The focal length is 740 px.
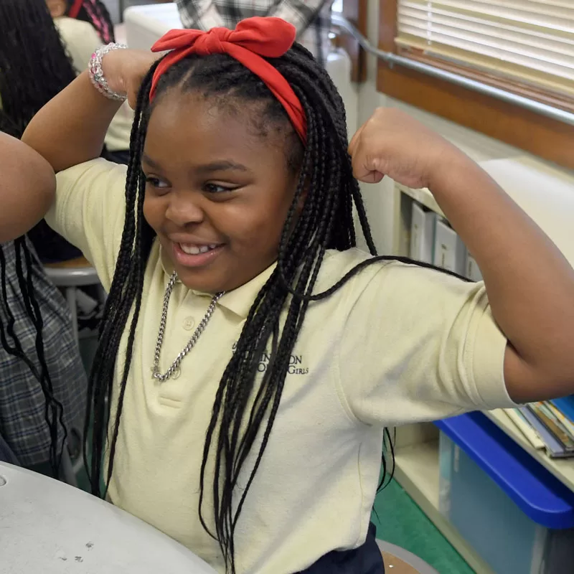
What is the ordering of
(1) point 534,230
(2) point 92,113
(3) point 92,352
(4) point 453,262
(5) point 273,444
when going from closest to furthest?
(1) point 534,230, (5) point 273,444, (2) point 92,113, (4) point 453,262, (3) point 92,352

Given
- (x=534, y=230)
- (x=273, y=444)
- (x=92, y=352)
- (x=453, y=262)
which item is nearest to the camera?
(x=534, y=230)

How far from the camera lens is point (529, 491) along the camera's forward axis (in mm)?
1271

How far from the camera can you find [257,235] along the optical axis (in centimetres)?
74

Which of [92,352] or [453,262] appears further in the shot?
[92,352]

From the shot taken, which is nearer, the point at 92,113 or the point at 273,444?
the point at 273,444

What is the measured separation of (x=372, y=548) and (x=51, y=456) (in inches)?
27.0

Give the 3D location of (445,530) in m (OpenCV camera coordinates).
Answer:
(0.36, 0.55, 1.65)

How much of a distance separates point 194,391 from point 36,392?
84 cm

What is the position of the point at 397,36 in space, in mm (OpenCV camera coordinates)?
(271, -611, 1796)

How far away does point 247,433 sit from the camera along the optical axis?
29.3 inches

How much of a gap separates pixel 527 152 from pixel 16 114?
3.87ft

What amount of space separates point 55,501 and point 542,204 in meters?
0.87

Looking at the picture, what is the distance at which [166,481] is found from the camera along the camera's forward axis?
803 millimetres

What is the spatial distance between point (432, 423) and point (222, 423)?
1.17 meters

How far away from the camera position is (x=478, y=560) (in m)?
1.54

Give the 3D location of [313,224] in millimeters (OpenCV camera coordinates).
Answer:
(27, -64, 757)

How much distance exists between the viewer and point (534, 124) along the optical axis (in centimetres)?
137

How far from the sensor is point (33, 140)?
3.19 feet

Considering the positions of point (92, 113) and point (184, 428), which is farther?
point (92, 113)

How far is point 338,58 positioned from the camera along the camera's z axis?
1974 mm

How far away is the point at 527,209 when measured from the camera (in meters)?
1.18

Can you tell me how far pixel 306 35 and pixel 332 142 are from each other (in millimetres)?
1206
